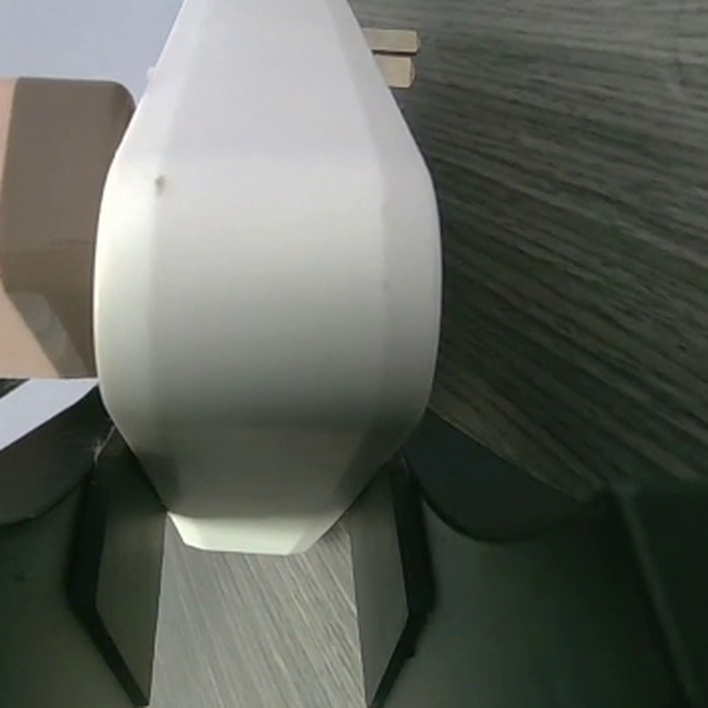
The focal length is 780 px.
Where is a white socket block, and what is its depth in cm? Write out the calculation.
Pixel: (266, 286)
Opposite edges: (96, 259), (439, 259)
Span in pixels = 439 − 96 = 343 px
Physical span ≈ 3.4 cm
Distance from the camera = focal length × physical span ÷ span in pixels = 780 × 3.4 ÷ 343 = 7.7 cm
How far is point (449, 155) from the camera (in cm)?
16.0
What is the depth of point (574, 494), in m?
0.121
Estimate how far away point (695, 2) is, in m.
0.110
